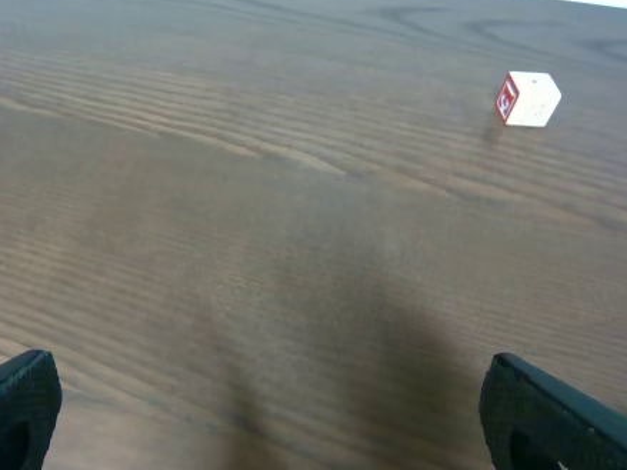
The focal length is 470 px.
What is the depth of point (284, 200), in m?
0.294
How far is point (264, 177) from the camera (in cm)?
30.7
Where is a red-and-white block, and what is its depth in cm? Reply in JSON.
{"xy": [527, 100], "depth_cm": 33.7}
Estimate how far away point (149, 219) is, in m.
0.281
